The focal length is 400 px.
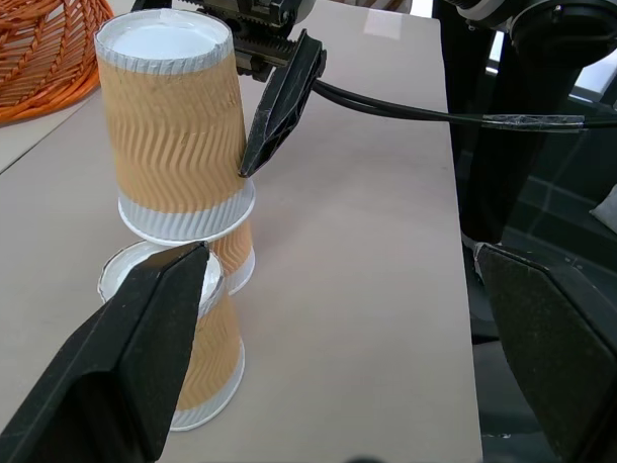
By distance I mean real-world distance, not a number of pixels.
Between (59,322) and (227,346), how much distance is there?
4.79 inches

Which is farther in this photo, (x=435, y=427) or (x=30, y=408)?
(x=435, y=427)

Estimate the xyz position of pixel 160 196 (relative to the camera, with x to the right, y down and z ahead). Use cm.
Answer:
(-6.1, -1.4, 16.4)

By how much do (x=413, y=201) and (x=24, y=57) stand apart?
0.372m

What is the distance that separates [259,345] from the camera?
0.242 meters

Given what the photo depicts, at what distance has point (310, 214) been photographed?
326 mm

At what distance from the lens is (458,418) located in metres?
0.222

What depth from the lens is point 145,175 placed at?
0.158 meters

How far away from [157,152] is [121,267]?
2.16 inches

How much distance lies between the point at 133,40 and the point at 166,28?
0.017 m

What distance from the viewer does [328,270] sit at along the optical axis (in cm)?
28.8

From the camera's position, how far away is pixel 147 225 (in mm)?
173

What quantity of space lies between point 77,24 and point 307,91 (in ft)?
1.107

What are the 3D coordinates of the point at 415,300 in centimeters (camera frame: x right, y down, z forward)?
(7.4, 4.8, 27.7)

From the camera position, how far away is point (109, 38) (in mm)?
140

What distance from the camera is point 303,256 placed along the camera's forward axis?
0.295 metres

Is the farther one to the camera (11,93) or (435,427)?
(11,93)

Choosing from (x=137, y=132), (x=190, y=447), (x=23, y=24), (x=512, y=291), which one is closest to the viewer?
(x=512, y=291)

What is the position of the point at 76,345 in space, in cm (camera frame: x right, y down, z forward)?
(-3.6, 1.8, 6.2)

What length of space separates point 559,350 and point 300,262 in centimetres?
22.6

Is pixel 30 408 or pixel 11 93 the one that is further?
pixel 11 93

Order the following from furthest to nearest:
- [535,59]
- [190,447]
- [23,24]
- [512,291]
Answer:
[23,24], [535,59], [190,447], [512,291]

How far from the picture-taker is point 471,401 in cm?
22.8
